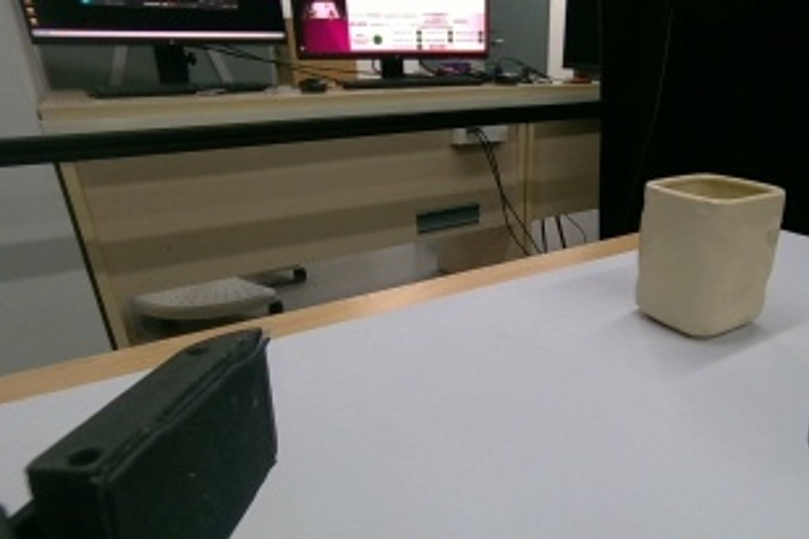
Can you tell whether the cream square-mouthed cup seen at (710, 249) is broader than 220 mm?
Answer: nope
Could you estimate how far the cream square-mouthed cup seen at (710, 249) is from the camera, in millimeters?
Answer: 400 mm
